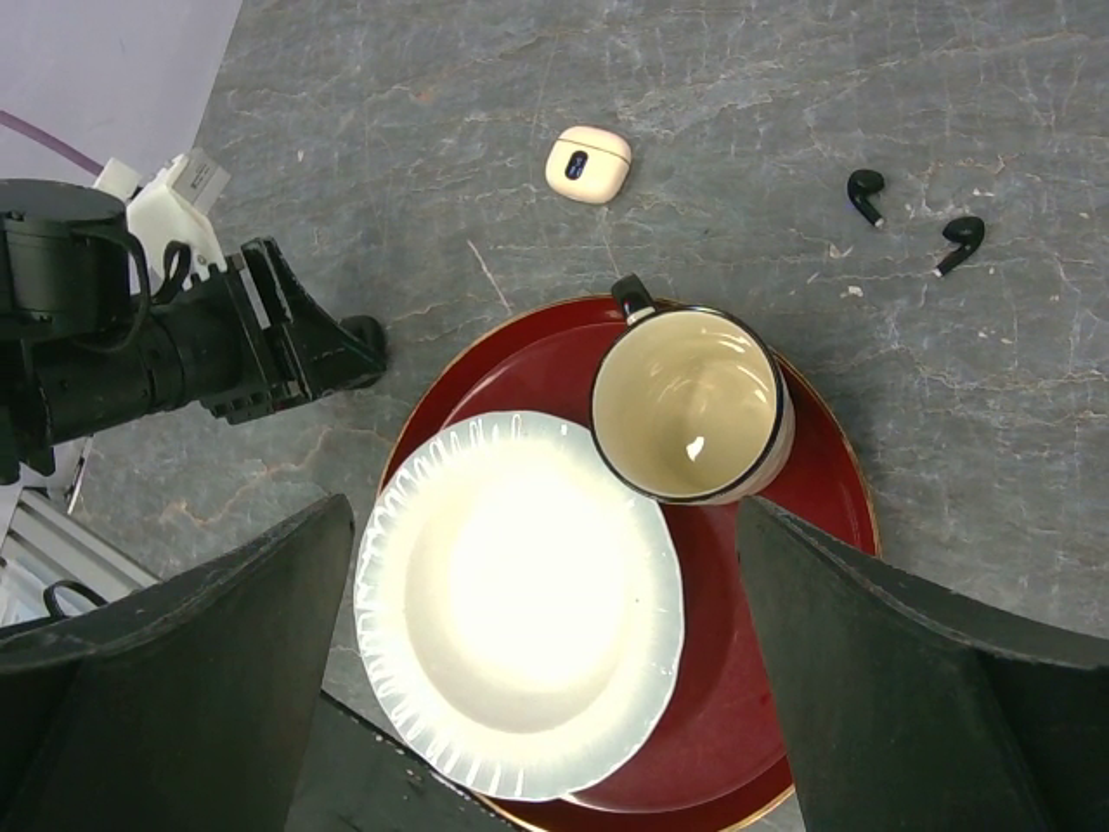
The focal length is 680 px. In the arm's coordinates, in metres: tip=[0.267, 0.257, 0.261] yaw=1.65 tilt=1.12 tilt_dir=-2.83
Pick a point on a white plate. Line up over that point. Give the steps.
White plate: at (522, 624)
Where the gripper would land: (744, 538)
Error right in the image: about -0.128 m
Error up in the image: about -0.047 m
Image right, in the arm's axes = (cos(yaw), sin(yaw)) = (cos(1.65), sin(1.65)) = (-0.079, 0.997)
Image up, in the arm's axes = (-sin(yaw), cos(yaw)) = (-0.997, -0.079)
Move = error right * image right + error up * image up = -0.128 * (-0.079, 0.997) + (-0.047) * (-0.997, -0.079) = (0.057, -0.124) m
Goal = tip + move = (0.267, 0.257) + (0.057, -0.124) = (0.324, 0.133) m
Length of the move = sqrt(0.057^2 + (-0.124)^2) = 0.136 m
Lined up before the move (within 0.02 m)? 0.136 >= 0.02, so no
